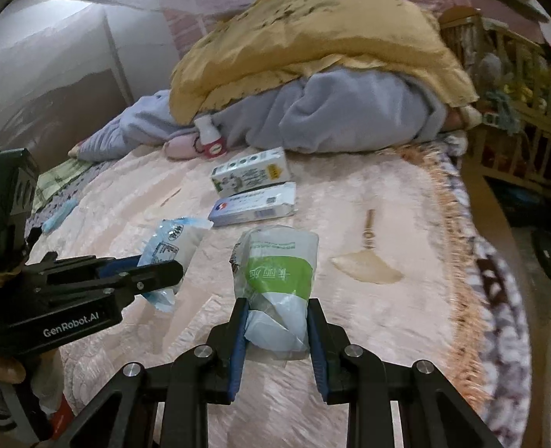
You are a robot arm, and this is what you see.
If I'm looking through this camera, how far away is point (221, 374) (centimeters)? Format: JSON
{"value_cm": 6.5}
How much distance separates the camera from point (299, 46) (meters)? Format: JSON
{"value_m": 0.324}
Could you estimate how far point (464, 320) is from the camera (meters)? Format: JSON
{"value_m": 0.131}
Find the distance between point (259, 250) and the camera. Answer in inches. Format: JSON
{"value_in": 4.9}
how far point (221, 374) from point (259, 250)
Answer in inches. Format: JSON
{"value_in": 2.7}
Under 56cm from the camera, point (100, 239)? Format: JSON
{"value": true}
